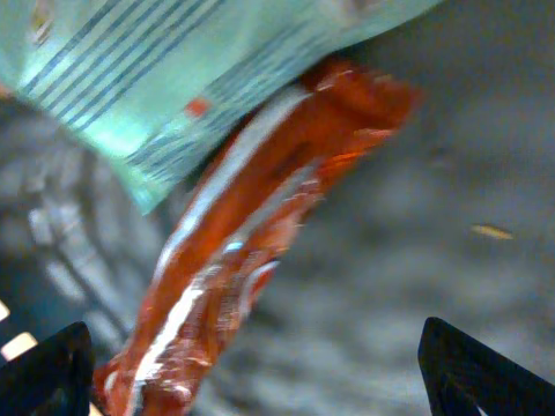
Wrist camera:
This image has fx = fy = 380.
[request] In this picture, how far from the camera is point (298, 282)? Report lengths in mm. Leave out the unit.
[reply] 154
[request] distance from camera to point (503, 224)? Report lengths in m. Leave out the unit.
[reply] 0.134
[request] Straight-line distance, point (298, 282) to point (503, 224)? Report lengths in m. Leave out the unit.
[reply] 0.077
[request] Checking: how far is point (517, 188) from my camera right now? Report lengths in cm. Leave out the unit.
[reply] 13.0
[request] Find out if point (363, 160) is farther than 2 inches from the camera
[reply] Yes
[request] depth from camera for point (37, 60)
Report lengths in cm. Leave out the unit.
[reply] 9.8
